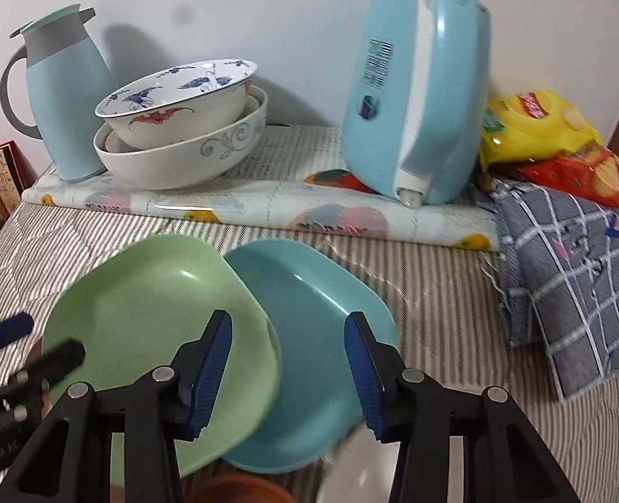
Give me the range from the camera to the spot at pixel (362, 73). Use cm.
22.4cm
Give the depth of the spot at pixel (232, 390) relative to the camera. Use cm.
13.7cm
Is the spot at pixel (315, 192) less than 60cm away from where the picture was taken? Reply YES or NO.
YES
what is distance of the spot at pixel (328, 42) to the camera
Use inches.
11.6in
